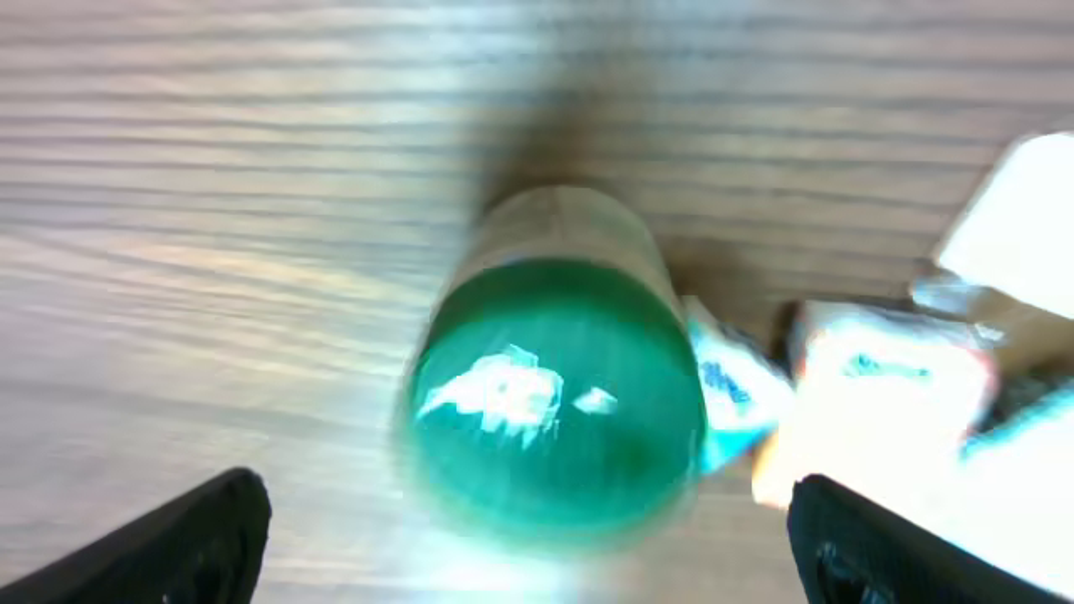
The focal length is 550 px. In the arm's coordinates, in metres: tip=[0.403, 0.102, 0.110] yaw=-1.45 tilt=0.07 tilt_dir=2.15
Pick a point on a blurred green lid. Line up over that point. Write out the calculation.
Blurred green lid: pixel (554, 395)
Spot straight below the gripper: (539, 413)
Offset right in the picture ~ 0.003 m
Offset up in the picture ~ 0.005 m
Picture right, in the arm's axes = (cos(yaw), sin(yaw)) = (cos(-1.45), sin(-1.45)) = (0.121, -0.993)
Picture up, in the arm's axes = (-sin(yaw), cos(yaw)) = (0.993, 0.121)
Move = offset right * picture right + offset up * picture up = 0.003 * (0.121, -0.993) + 0.005 * (0.993, 0.121) = (0.005, -0.002) m
Goal = tip + move = (0.403, 0.102) + (0.005, -0.002) = (0.408, 0.100) m
Length of the move = sqrt(0.005**2 + (-0.002)**2) = 0.005 m
Lined up already (within 0.02 m)? 0.005 < 0.02, so yes
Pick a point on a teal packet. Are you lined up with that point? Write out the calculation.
Teal packet: pixel (730, 386)
Spot straight below the gripper: (539, 413)
Offset right in the picture ~ 0.059 m
Offset up in the picture ~ -0.030 m (measured in the arm's xy plane; from this camera angle, the point appears above the landing spot)
Picture right, in the arm's axes = (cos(yaw), sin(yaw)) = (cos(-1.45), sin(-1.45)) = (0.121, -0.993)
Picture up, in the arm's axes = (-sin(yaw), cos(yaw)) = (0.993, 0.121)
Move = offset right * picture right + offset up * picture up = 0.059 * (0.121, -0.993) + (-0.030) * (0.993, 0.121) = (-0.023, -0.062) m
Goal = tip + move = (0.403, 0.102) + (-0.023, -0.062) = (0.380, 0.040) m
Length of the move = sqrt((-0.023)**2 + (-0.062)**2) = 0.066 m
Lined up (within 0.02 m)? 0.066 >= 0.02, so no
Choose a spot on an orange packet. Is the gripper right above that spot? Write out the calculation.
Orange packet: pixel (873, 411)
Spot straight below the gripper: (539, 413)
Offset right in the picture ~ 0.104 m
Offset up in the picture ~ -0.036 m
Picture right, in the arm's axes = (cos(yaw), sin(yaw)) = (cos(-1.45), sin(-1.45)) = (0.121, -0.993)
Picture up, in the arm's axes = (-sin(yaw), cos(yaw)) = (0.993, 0.121)
Move = offset right * picture right + offset up * picture up = 0.104 * (0.121, -0.993) + (-0.036) * (0.993, 0.121) = (-0.023, -0.108) m
Goal = tip + move = (0.403, 0.102) + (-0.023, -0.108) = (0.380, -0.006) m
Length of the move = sqrt((-0.023)**2 + (-0.108)**2) = 0.110 m
Lined up (within 0.02 m)? 0.110 >= 0.02, so no
